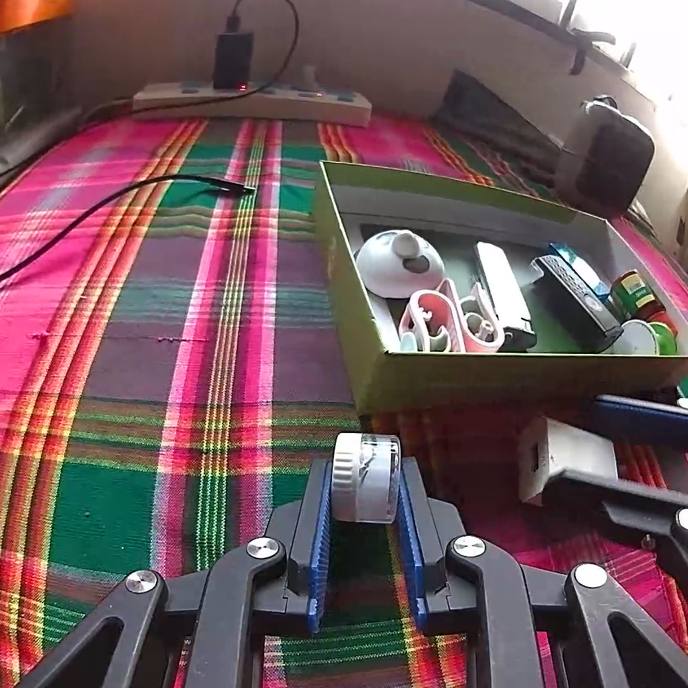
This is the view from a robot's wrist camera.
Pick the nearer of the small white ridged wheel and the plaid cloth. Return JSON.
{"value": "small white ridged wheel"}
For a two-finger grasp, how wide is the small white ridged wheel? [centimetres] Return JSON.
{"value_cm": 1.9}
